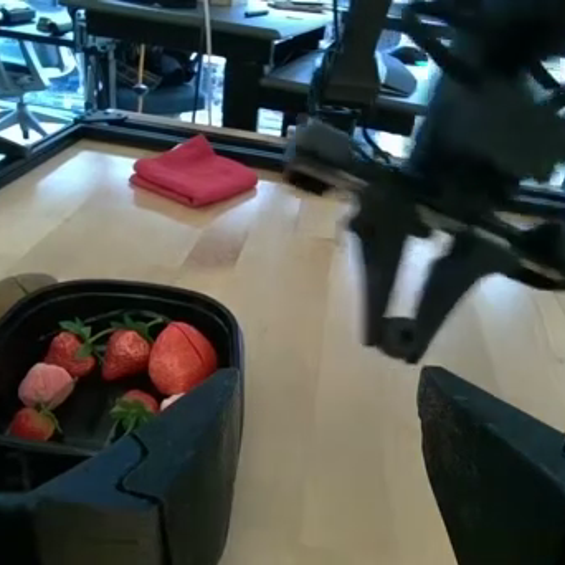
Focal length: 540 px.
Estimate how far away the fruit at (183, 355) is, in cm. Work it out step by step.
True size ≈ 4.4 cm
Edge pixels: (155, 384), (203, 336)
Size in pixels = √((203 - 155)² + (384 - 336)²) = 68 px
Depth = focal length · true size / size in pixels = 540 · 4.4 / 68 = 34.9 cm
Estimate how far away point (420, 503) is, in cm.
31.9
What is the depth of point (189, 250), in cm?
54.6
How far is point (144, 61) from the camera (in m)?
2.43
